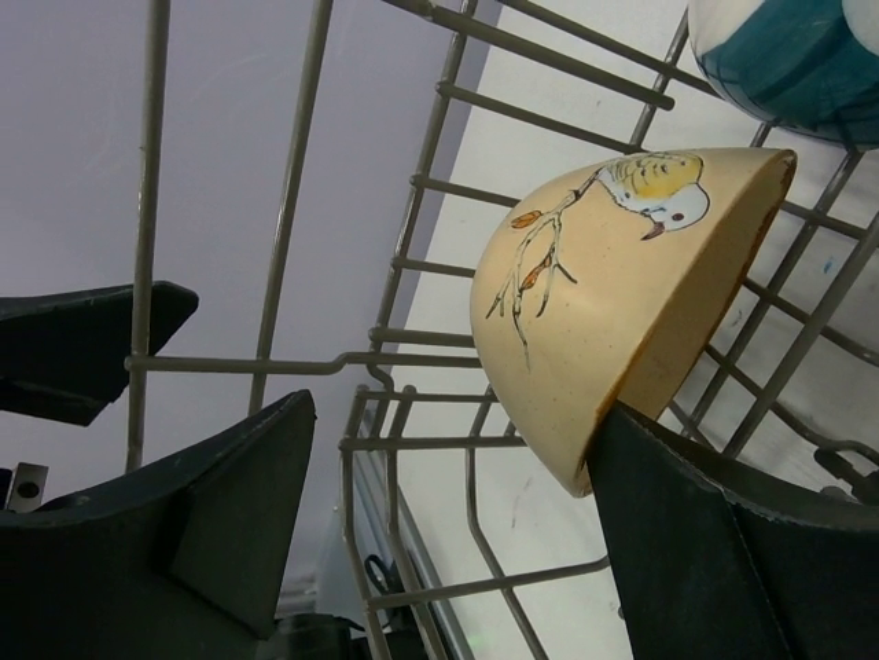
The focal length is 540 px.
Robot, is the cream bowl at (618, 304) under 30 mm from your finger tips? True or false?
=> False
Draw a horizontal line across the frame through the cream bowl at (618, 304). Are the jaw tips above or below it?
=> Below
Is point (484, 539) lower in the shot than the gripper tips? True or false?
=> True
